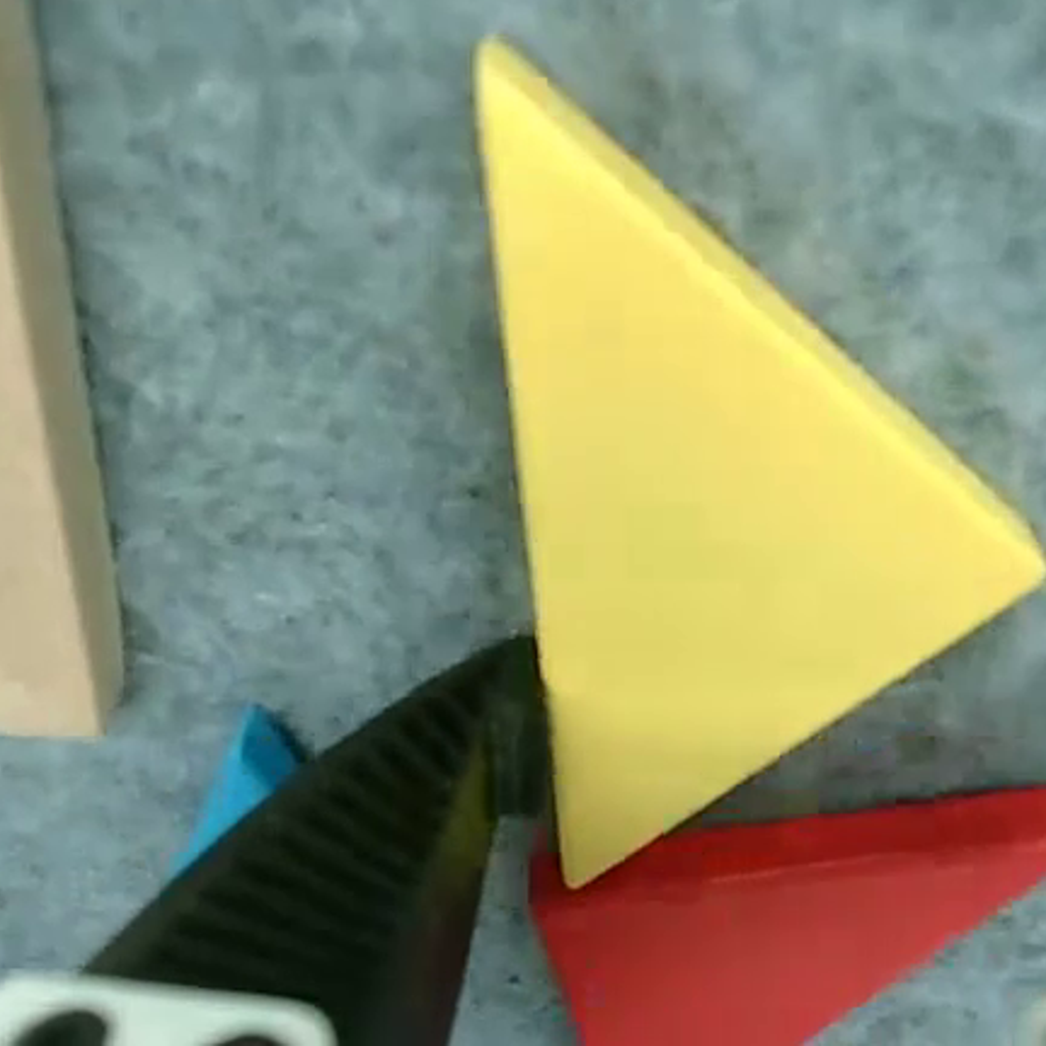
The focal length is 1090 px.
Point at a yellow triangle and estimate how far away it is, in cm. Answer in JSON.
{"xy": [708, 492], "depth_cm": 9.3}
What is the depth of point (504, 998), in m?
0.157
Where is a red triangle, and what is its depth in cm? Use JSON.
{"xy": [780, 914], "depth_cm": 13.1}
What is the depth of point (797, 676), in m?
0.105
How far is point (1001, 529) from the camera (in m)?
0.096
